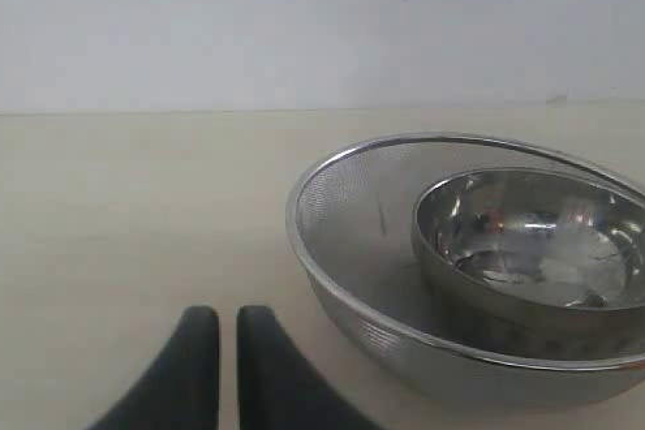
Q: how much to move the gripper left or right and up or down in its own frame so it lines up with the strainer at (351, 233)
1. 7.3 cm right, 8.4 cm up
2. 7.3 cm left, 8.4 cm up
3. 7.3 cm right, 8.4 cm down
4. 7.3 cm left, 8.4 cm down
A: 3.
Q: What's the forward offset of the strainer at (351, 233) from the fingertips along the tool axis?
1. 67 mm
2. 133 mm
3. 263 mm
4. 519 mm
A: 3.
